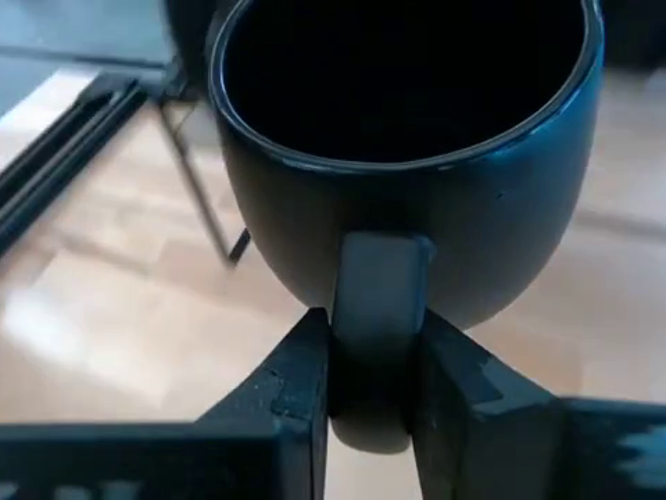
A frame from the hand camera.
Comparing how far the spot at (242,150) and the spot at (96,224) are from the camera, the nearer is the spot at (242,150).
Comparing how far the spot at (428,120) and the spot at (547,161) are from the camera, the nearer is the spot at (547,161).
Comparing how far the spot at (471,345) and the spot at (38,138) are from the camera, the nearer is the spot at (471,345).
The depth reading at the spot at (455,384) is 0.07 m.
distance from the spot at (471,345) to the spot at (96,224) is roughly 0.48 m
